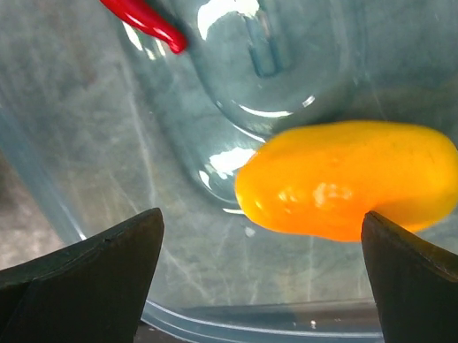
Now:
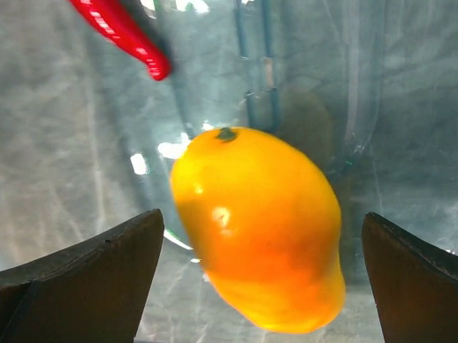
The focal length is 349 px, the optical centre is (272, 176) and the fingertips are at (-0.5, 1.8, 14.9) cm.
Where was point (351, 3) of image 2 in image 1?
out of view
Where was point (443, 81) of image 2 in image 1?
out of view
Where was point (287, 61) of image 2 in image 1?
[279, 13]
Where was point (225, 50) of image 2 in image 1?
[228, 16]
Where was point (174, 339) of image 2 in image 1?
[231, 299]
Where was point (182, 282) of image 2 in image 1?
[229, 241]
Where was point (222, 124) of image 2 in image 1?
[237, 82]
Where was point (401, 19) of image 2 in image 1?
out of view
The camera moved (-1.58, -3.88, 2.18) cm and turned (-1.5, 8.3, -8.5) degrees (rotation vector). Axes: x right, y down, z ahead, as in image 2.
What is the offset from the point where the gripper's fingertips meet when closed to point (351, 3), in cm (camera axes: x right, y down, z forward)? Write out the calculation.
In image 1: out of view, so can't triangulate
Depth by eye: about 13.9 cm
Right of the camera = (x - centre x) * depth / focal length = (351 - 272) * 13.9 / 349 = 3.1 cm
Down from the camera = (y - centre y) * depth / focal length = (3 - 176) * 13.9 / 349 = -6.9 cm
Offset = (right, down, depth) - fingertips = (3.1, -6.9, 13.9) - (-0.5, 1.8, 14.9) = (3.6, -8.7, -1.0) cm
Would closing now pinch that exact spot? no
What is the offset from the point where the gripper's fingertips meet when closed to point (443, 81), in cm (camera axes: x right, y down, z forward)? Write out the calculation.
In image 1: out of view, so can't triangulate
Depth by eye: about 14.3 cm
Right of the camera = (x - centre x) * depth / focal length = (443 - 272) * 14.3 / 349 = 7.0 cm
Down from the camera = (y - centre y) * depth / focal length = (81 - 176) * 14.3 / 349 = -3.9 cm
Offset = (right, down, depth) - fingertips = (7.0, -3.9, 14.3) - (-0.5, 1.8, 14.9) = (7.5, -5.7, -0.6) cm
Would closing now pinch that exact spot? no
